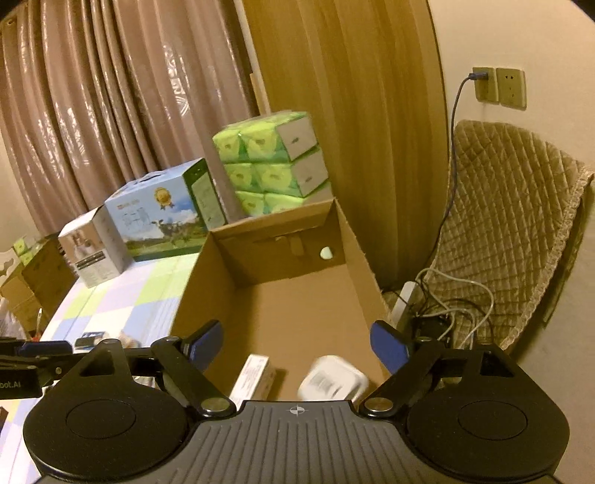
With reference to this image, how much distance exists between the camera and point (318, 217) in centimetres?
43.1

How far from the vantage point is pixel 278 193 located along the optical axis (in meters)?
0.609

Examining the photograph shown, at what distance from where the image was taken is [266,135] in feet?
1.647

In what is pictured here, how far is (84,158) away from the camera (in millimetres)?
1223

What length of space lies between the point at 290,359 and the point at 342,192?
1.670 feet

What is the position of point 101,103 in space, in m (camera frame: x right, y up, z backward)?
(-1.065, 0.843, -1.072)

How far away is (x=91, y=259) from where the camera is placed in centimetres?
61.1

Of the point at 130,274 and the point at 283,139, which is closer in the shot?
the point at 283,139

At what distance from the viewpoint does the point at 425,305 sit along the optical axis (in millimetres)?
744

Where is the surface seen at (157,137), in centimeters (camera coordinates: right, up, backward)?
(-74.4, 64.7, -127.0)

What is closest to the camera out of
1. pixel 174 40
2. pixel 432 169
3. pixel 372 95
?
pixel 372 95

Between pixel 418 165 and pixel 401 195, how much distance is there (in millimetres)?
104

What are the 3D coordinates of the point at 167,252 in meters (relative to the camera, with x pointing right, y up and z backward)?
(-0.331, 0.012, -0.666)

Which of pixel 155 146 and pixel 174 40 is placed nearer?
pixel 174 40

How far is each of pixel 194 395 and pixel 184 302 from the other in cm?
26.9

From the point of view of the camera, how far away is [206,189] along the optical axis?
636 millimetres

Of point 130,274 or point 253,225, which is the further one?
point 130,274

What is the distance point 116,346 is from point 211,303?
312 mm

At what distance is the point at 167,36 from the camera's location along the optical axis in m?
0.977

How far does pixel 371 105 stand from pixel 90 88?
4.955 ft

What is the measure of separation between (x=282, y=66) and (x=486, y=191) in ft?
1.838

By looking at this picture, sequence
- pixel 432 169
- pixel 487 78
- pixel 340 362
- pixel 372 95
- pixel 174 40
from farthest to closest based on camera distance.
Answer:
1. pixel 174 40
2. pixel 432 169
3. pixel 372 95
4. pixel 487 78
5. pixel 340 362

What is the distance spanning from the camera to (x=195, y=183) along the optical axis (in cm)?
58.6
